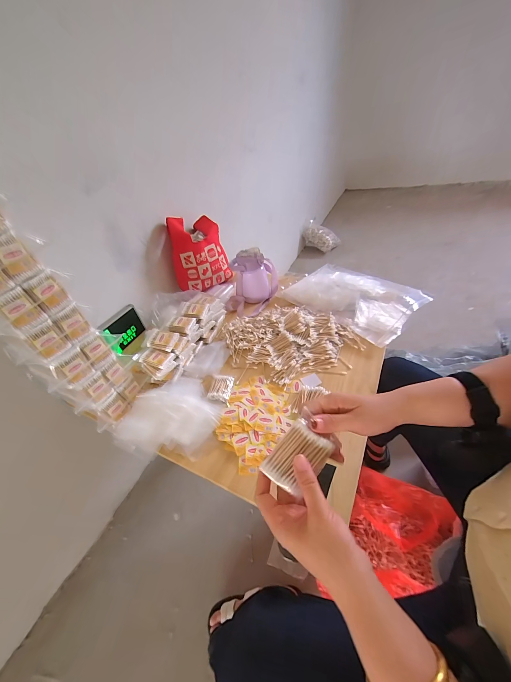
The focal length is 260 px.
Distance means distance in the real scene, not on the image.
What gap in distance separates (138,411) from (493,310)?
1.989 metres

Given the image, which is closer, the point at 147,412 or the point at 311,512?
the point at 311,512

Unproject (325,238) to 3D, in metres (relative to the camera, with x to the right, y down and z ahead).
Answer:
(0.613, -0.893, 2.307)

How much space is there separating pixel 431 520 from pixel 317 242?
211.7cm

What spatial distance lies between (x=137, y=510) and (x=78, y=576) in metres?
0.230

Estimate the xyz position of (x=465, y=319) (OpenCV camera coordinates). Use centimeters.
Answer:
(126.9, -12.9, 158.9)

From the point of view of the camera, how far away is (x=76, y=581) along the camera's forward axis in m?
0.850

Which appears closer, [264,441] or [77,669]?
[264,441]

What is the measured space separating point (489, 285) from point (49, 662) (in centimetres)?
257.0

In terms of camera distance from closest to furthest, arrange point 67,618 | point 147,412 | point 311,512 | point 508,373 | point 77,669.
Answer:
point 311,512
point 508,373
point 147,412
point 77,669
point 67,618

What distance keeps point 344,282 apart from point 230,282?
455mm

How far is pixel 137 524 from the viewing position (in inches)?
37.95

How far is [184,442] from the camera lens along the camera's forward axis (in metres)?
0.591

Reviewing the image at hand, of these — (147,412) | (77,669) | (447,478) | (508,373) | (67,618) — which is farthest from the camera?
(67,618)

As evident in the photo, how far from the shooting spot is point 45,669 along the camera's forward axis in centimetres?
72.3

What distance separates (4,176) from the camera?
667mm

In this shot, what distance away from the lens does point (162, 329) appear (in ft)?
2.482

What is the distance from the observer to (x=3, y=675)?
714 millimetres

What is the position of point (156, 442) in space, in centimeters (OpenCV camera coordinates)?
(-22.4, 22.8, 59.5)

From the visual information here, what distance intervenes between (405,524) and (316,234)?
2.131 m

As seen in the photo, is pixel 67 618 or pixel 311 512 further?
pixel 67 618

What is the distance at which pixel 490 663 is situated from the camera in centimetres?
20.9

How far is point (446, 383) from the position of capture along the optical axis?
0.331 m
